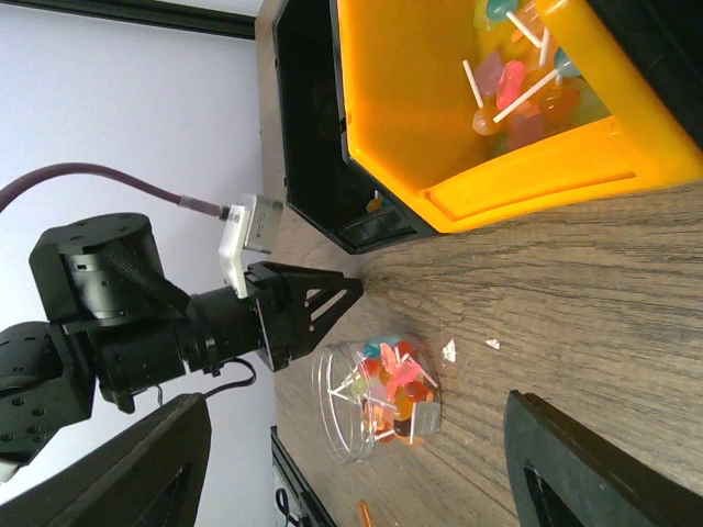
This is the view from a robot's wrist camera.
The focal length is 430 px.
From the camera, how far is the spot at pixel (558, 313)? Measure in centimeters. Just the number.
19.6
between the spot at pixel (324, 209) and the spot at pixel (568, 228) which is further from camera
spot at pixel (324, 209)
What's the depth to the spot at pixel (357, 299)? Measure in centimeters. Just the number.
37.2
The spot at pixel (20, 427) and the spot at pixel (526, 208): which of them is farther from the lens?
spot at pixel (20, 427)
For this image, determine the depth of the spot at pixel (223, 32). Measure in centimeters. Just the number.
72.5
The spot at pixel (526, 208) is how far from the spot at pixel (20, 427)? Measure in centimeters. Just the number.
31.5
